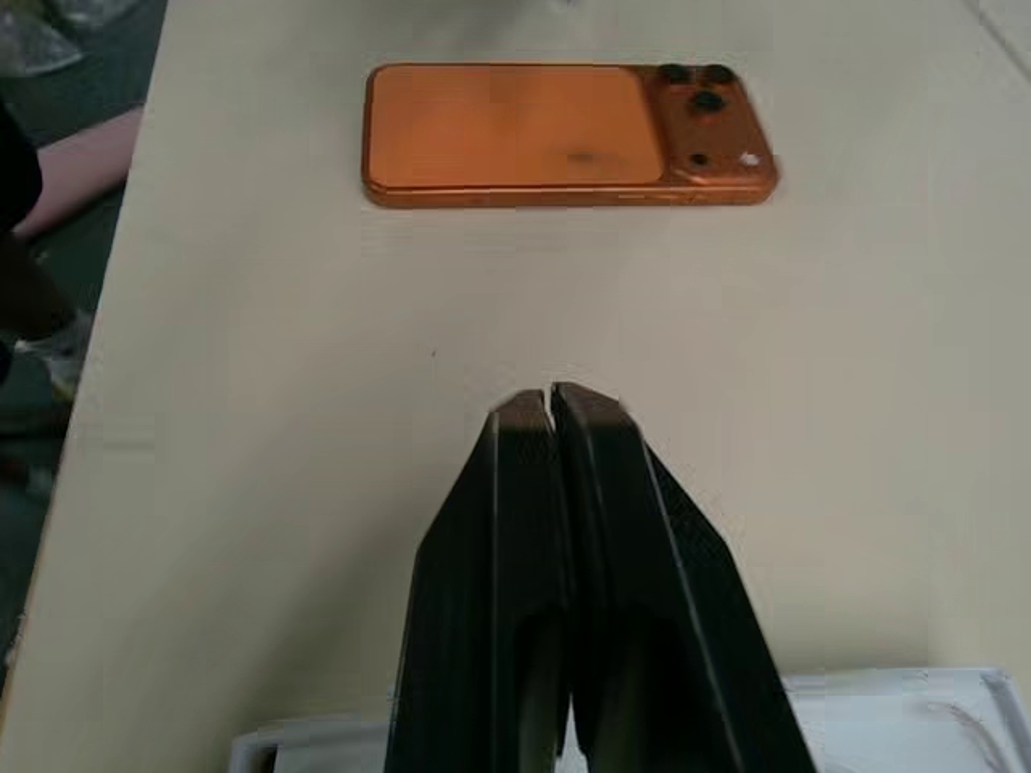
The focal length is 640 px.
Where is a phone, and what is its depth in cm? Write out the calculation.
Position in the image: (548, 137)
Endpoints: (363, 135), (764, 135)
Size in the image = 764 - 363 = 401 px
Actual size ≈ 15.4 cm
Depth = focal length × actual size / size in the image = 640 × 15.4 / 401 = 24.6 cm
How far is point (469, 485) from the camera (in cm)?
7.1
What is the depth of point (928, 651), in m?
0.163
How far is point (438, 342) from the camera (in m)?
0.205
